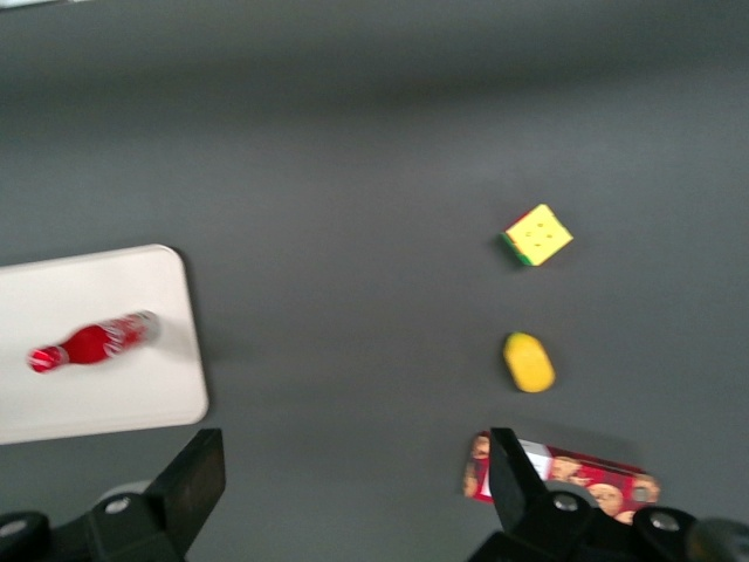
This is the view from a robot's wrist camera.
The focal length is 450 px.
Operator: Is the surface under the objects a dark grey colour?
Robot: Yes, the surface is dark grey.
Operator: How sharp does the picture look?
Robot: Slightly soft and blurry.
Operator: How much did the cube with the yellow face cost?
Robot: The photo can't tell its price.
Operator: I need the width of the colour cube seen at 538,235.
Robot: approximately 0.067 m
